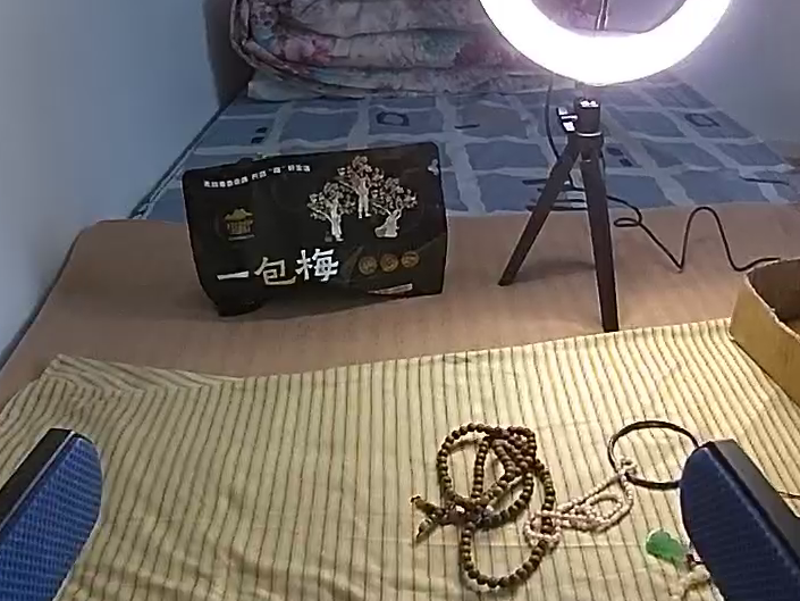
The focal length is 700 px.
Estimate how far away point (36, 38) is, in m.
0.665
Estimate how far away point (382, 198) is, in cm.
64.3
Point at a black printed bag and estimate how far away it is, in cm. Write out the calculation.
Position in the image: (317, 227)
Opposite edges: (190, 242), (446, 215)
Size in pixels = √((446 − 190)² + (242 − 215)²) = 257 px
Real size ≈ 23.8 cm
Depth = focal length × real size ÷ size in pixels = 700 × 23.8 ÷ 257 = 64.8 cm
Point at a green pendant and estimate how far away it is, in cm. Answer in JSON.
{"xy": [666, 547], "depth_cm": 38.2}
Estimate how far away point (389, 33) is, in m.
1.332
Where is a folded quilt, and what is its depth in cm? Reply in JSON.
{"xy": [360, 13], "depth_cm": 131.1}
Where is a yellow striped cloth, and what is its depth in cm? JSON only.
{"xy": [270, 547], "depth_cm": 40.5}
